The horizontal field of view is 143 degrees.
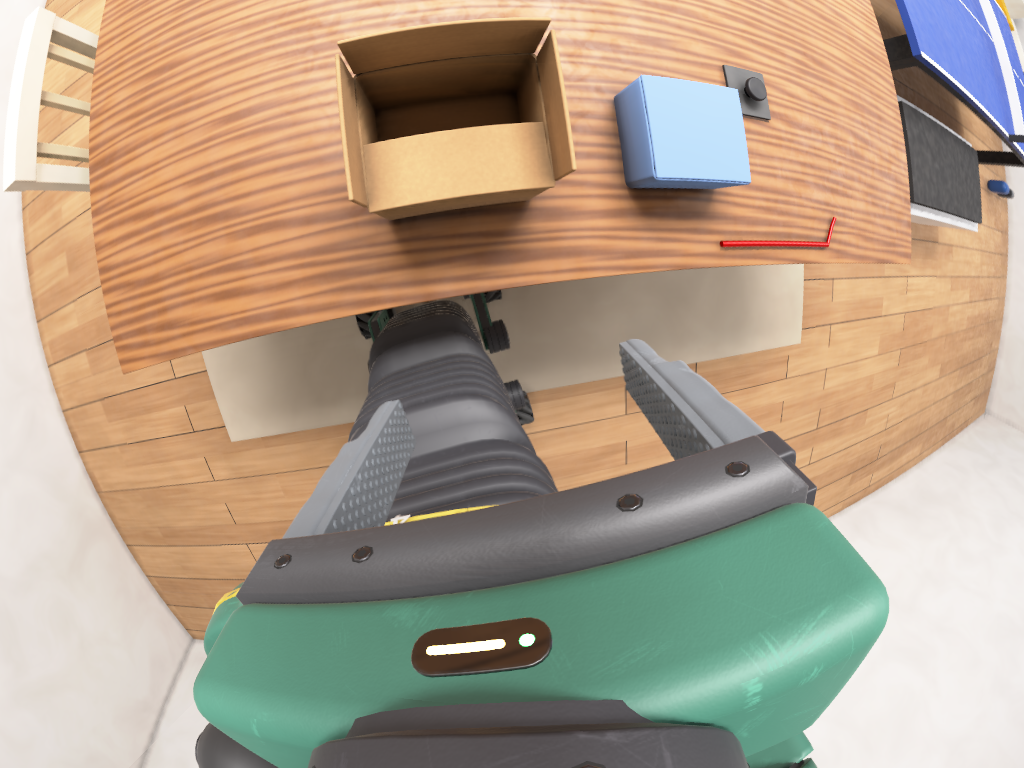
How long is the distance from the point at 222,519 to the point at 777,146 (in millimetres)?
2340

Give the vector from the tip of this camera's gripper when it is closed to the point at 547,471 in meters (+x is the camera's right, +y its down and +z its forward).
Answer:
(0.052, 0.123, 0.404)

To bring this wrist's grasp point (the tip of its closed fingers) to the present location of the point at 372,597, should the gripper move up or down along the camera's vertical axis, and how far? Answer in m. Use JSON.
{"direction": "down", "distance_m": 0.031}

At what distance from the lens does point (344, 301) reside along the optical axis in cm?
57.3

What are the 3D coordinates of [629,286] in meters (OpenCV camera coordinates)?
(0.431, -0.358, 1.430)

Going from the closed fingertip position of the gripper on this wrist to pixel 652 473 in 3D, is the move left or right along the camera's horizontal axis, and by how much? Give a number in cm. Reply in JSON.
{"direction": "right", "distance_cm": 2.5}

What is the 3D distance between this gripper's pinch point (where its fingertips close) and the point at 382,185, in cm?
35.0

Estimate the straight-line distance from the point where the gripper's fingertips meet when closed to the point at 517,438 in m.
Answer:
0.42

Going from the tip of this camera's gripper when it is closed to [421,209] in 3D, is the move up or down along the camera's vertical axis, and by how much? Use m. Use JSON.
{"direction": "up", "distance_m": 0.227}

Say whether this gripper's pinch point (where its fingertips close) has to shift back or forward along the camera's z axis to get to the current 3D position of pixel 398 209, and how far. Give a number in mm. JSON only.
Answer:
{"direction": "forward", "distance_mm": 249}

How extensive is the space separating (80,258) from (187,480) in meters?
1.15

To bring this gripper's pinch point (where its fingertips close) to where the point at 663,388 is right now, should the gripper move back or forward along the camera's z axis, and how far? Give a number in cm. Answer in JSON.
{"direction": "back", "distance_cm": 6.1}

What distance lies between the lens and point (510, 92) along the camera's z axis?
498 mm

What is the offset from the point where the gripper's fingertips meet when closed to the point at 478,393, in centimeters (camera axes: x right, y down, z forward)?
(-5.1, 0.9, 42.5)

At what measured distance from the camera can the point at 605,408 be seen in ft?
5.19

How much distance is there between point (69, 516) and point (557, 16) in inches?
105.60

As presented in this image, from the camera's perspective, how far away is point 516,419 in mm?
611

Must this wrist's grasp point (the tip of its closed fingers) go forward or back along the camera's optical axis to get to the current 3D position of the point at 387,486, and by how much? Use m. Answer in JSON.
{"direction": "back", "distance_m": 0.039}

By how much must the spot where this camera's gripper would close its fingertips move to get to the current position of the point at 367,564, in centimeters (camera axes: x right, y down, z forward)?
(-2.7, 2.8, -11.9)

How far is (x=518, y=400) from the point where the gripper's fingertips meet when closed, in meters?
1.02
